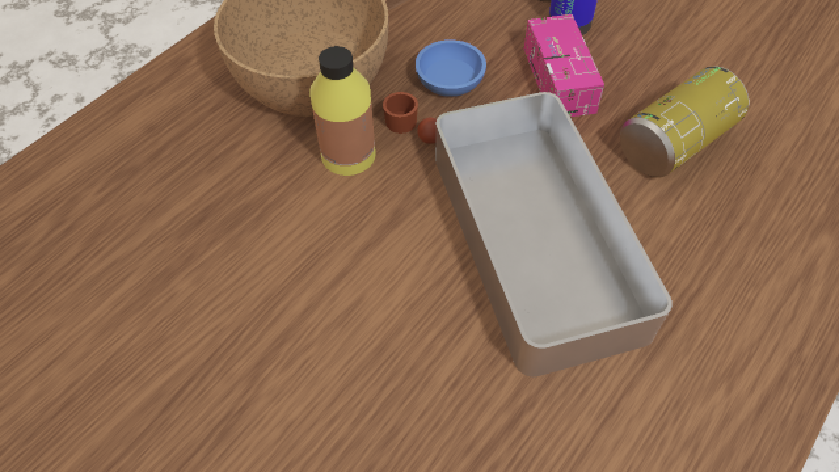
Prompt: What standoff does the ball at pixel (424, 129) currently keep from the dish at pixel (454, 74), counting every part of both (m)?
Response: 0.041 meters

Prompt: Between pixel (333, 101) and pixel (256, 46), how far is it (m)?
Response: 0.224 meters

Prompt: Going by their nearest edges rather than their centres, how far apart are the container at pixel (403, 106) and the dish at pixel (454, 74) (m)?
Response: 0.027 meters

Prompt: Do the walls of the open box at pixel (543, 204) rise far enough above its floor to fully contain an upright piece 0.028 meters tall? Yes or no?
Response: Yes

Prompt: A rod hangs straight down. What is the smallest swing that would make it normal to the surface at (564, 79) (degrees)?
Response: 0°

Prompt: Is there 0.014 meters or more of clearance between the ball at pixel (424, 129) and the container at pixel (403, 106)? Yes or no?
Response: No

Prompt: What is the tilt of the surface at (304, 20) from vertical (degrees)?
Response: 29°

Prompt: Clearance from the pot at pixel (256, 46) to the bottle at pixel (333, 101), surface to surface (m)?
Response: 0.012 meters

